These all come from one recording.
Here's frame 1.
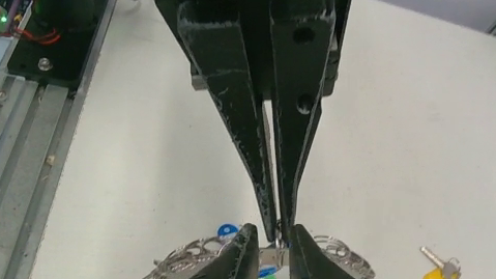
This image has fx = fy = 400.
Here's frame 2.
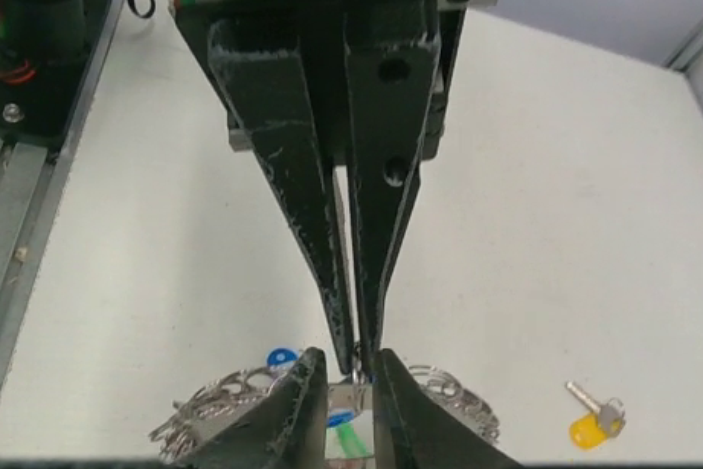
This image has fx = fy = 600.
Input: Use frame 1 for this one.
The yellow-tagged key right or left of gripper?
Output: right
